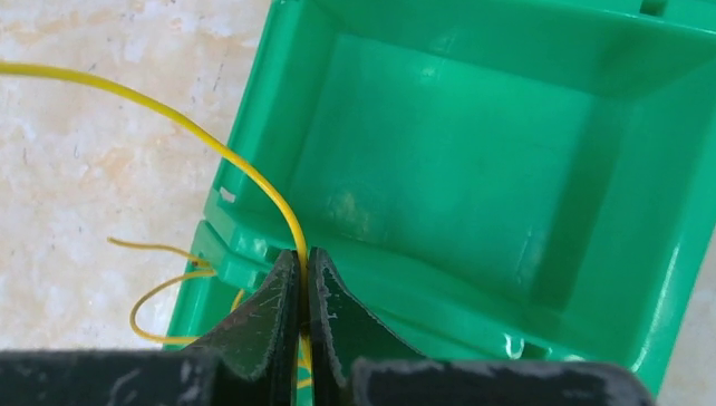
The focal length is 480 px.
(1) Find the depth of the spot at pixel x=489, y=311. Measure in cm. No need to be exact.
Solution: 17
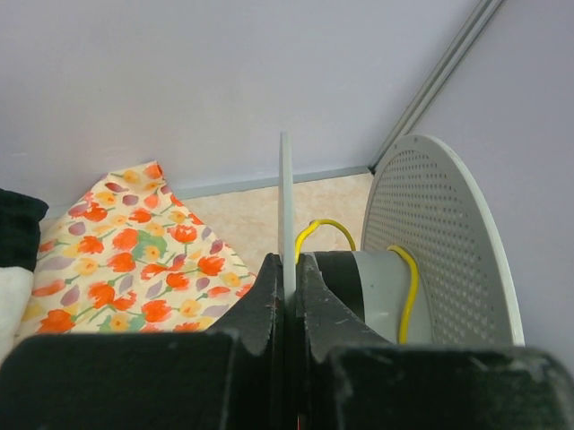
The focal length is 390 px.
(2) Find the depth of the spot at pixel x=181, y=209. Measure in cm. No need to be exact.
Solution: 66
